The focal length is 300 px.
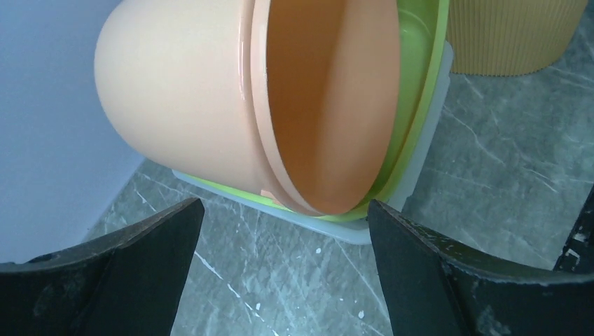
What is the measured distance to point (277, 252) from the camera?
43.5cm

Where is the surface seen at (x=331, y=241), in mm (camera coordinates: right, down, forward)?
(48, 96, 406)

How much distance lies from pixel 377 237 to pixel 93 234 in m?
0.701

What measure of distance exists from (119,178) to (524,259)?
0.739 m

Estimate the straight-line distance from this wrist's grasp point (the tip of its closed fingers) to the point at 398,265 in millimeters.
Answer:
62

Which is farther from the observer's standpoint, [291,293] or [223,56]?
[291,293]

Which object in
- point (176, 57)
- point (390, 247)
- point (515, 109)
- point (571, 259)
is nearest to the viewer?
point (390, 247)

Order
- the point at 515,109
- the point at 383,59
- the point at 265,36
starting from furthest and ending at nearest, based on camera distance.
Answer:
the point at 515,109 > the point at 383,59 > the point at 265,36

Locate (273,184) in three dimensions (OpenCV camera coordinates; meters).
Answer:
(-0.014, 0.009, 0.192)

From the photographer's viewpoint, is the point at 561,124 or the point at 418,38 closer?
the point at 418,38

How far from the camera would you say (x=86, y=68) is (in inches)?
22.21

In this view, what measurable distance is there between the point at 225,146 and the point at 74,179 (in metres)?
0.592

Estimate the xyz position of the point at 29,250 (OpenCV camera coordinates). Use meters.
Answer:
(-0.540, 0.163, 0.605)

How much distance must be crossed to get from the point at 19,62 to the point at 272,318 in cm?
57.6

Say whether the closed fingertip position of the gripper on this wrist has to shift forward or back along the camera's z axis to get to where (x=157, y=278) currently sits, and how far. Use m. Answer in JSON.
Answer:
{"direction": "back", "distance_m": 0.045}

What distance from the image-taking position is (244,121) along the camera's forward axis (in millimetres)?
173

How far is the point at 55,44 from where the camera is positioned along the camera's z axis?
1.704ft

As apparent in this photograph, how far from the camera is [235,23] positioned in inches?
6.33

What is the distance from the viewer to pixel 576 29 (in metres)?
0.387

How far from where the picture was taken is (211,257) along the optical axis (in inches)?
18.89

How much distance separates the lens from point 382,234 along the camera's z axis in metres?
0.128

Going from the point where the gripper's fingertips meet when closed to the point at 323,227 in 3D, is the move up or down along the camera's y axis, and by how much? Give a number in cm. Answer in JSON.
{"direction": "down", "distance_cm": 4.3}

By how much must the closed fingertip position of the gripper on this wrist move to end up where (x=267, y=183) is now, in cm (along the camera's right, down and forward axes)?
(-1.2, -0.9, 4.4)

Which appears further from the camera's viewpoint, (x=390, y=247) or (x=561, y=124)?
(x=561, y=124)

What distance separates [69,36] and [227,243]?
46.1cm

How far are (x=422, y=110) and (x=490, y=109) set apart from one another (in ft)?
0.650

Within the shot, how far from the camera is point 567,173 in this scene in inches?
12.73
